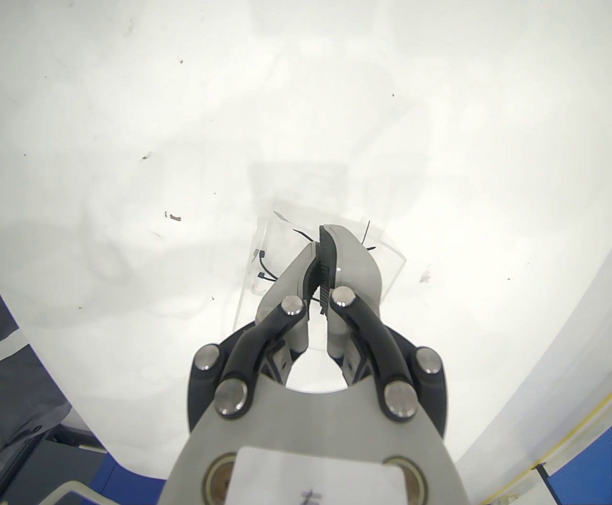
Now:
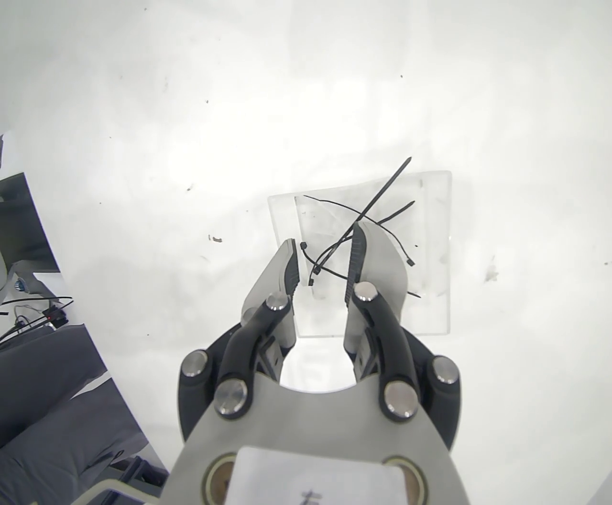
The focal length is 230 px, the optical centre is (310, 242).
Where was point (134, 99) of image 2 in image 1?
[86, 36]
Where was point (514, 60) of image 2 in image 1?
[486, 105]
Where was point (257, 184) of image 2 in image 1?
[229, 168]
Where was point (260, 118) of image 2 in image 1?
[243, 97]
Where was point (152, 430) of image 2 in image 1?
[83, 400]
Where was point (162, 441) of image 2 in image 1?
[95, 411]
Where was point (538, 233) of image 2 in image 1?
[465, 252]
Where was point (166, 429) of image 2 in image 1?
[97, 399]
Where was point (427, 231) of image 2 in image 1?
[382, 239]
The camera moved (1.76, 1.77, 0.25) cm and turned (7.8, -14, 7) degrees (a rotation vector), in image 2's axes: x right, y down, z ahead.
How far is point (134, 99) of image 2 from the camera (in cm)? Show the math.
In image 1: (86, 36)
Lens distortion: too large to triangulate
Depth ≈ 15.6 cm
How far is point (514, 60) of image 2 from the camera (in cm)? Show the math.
In image 1: (486, 105)
Lens distortion: too large to triangulate
Depth ≈ 11.3 cm
